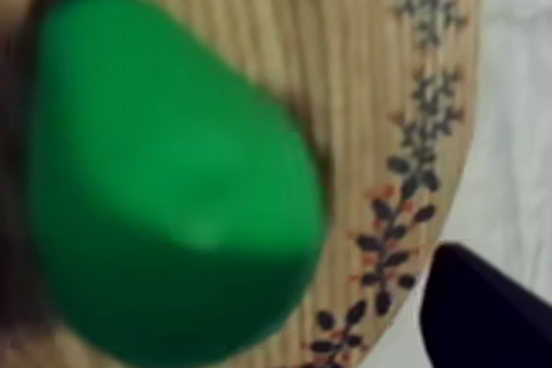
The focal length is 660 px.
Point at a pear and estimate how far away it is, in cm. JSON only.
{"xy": [173, 202], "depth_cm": 12.3}
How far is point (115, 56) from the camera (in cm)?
13.5
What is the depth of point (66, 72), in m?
0.137
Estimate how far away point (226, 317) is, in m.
0.131
